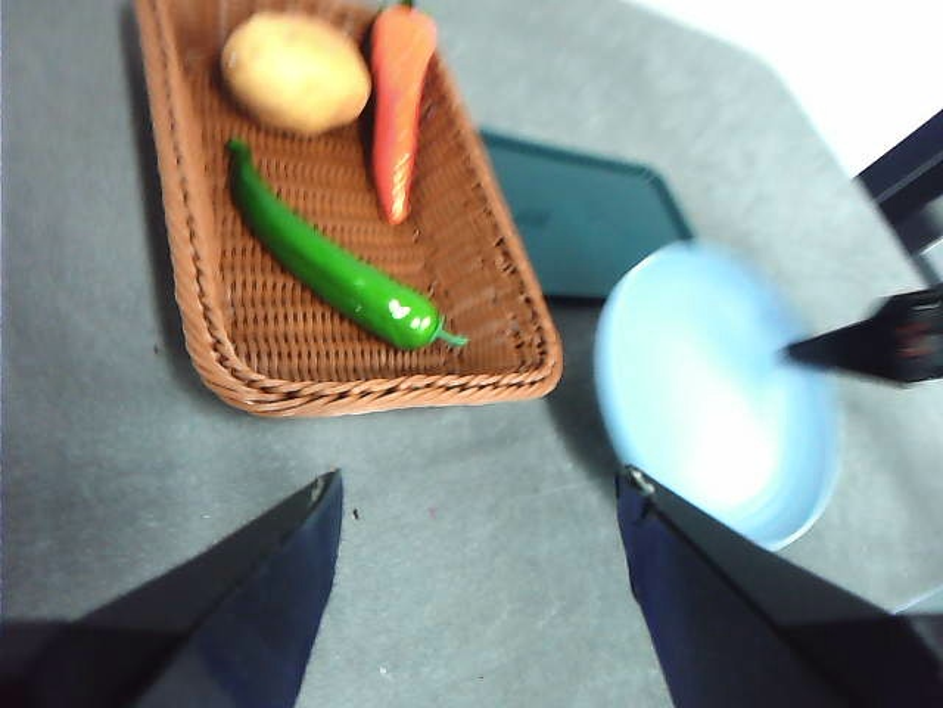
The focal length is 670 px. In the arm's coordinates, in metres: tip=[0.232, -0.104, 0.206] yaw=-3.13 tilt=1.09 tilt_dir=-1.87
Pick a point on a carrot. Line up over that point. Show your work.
Carrot: at (400, 103)
Going straight down, the gripper lands at: (242, 679)
Offset right in the image ≈ 0.015 m
Offset up in the image ≈ 0.315 m
Image right, in the arm's axes = (cos(yaw), sin(yaw)) = (cos(-3.13), sin(-3.13)) = (-1.000, -0.012)
Image up, in the arm's axes = (-sin(yaw), cos(yaw)) = (0.012, -1.000)
Move = offset right × image right + offset up × image up = 0.015 × (-1.000, -0.012) + 0.315 × (0.012, -1.000) = (-0.011, -0.315) m
Target = tip + move = (0.232, -0.104) + (-0.011, -0.315) = (0.221, -0.419) m
Length of the move = √((-0.011)² + (-0.315)²) = 0.315 m
Lined up before the move (within 0.02 m)? 0.315 ≥ 0.02, so no
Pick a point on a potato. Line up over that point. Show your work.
Potato: at (296, 71)
Going straight down, the gripper lands at: (242, 679)
Offset right in the image ≈ -0.049 m, ignoring height (the point only appears right of the landing spot because of the viewpoint)
Offset up in the image ≈ 0.285 m
Image right, in the arm's axes = (cos(yaw), sin(yaw)) = (cos(-3.13), sin(-3.13)) = (-1.000, -0.012)
Image up, in the arm's axes = (-sin(yaw), cos(yaw)) = (0.012, -1.000)
Move = offset right × image right + offset up × image up = -0.049 × (-1.000, -0.012) + 0.285 × (0.012, -1.000) = (0.052, -0.284) m
Target = tip + move = (0.232, -0.104) + (0.052, -0.284) = (0.284, -0.388) m
Length of the move = √(0.052² + (-0.284)²) = 0.289 m
Lined up before the move (within 0.02 m)? 0.289 ≥ 0.02, so no
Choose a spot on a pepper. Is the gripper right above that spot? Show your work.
Pepper: at (332, 269)
Going straight down, the gripper lands at: (242, 679)
Offset right in the image ≈ -0.004 m
Offset up in the image ≈ 0.185 m
Image right, in the arm's axes = (cos(yaw), sin(yaw)) = (cos(-3.13), sin(-3.13)) = (-1.000, -0.012)
Image up, in the arm's axes = (-sin(yaw), cos(yaw)) = (0.012, -1.000)
Move = offset right × image right + offset up × image up = -0.004 × (-1.000, -0.012) + 0.185 × (0.012, -1.000) = (0.006, -0.185) m
Target = tip + move = (0.232, -0.104) + (0.006, -0.185) = (0.238, -0.289) m
Length of the move = √(0.006² + (-0.185)²) = 0.185 m
Lined up (within 0.02 m)? 0.185 ≥ 0.02, so no
